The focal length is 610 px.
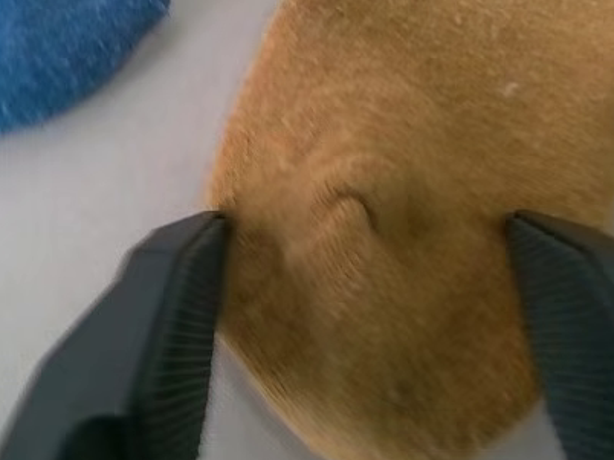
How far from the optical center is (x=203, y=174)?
10.4 cm

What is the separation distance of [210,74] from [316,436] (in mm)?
67

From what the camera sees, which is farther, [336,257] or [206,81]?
[206,81]

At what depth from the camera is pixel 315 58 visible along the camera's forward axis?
109 millimetres

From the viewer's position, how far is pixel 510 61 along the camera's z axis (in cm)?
10.9

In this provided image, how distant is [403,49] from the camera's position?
109mm

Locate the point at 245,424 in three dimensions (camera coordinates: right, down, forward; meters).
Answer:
(-0.009, 0.027, 0.087)

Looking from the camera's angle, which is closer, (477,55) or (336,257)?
(336,257)

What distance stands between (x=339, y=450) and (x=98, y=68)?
0.261ft

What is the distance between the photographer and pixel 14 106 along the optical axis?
10.8cm

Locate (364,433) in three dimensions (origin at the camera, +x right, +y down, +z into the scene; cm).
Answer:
(0.8, 2.8, 8.7)

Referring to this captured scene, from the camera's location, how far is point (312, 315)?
90 millimetres

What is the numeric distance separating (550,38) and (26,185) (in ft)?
0.33

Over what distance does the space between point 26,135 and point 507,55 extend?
91mm

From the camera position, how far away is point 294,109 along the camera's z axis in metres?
0.11

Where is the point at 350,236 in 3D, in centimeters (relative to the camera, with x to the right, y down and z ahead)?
(0.6, 0.1, 8.9)

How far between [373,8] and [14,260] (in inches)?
3.11

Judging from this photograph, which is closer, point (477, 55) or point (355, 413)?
point (355, 413)

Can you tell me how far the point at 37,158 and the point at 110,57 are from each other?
23mm

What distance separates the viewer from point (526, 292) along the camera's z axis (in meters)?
0.09

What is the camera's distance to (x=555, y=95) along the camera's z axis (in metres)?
0.11
